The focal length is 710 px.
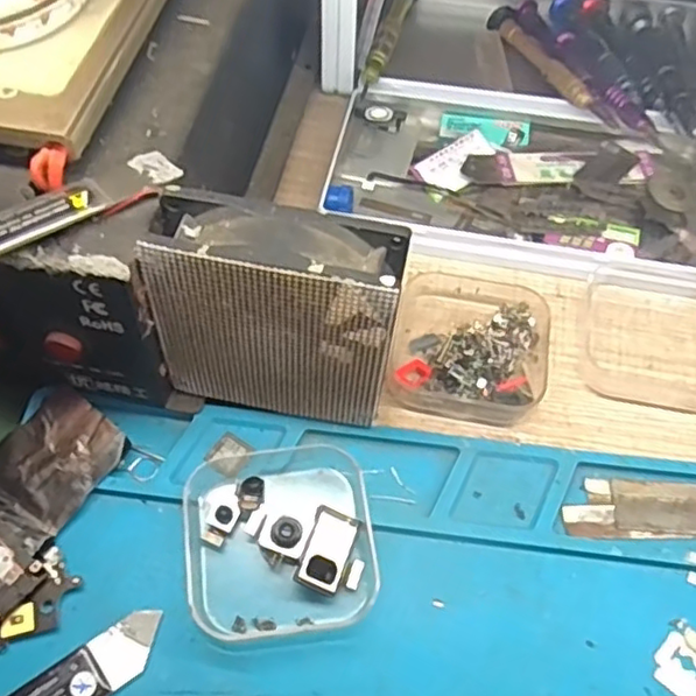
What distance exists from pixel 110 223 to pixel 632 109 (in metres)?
0.265

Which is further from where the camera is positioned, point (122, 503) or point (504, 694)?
point (122, 503)

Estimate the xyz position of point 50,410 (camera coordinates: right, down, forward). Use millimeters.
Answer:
(-116, 24, 270)

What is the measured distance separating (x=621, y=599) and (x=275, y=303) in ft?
0.510

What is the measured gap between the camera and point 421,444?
272mm

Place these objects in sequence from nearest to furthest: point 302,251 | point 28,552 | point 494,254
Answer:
point 302,251
point 28,552
point 494,254

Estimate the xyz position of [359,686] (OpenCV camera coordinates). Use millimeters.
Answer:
(4, 110, 224)

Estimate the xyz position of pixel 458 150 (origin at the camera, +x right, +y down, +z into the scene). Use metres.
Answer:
(0.055, -0.097, 0.365)

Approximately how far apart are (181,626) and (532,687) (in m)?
0.117

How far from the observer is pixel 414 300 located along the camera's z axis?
319 mm

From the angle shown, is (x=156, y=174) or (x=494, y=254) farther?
(x=494, y=254)

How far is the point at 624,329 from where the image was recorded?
316mm

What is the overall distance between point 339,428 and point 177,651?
3.89 inches

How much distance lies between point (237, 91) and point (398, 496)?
0.579ft

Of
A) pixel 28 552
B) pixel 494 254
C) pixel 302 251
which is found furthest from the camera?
pixel 494 254

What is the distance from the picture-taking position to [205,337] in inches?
9.63

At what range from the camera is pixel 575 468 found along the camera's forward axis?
266 mm

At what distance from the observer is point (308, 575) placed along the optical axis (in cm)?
23.0

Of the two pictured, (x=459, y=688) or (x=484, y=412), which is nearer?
(x=459, y=688)

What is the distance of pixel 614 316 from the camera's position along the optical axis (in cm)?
31.9

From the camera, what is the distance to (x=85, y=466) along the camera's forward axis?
258 mm

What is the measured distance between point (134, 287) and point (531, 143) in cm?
23.6

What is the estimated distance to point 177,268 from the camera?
0.216m
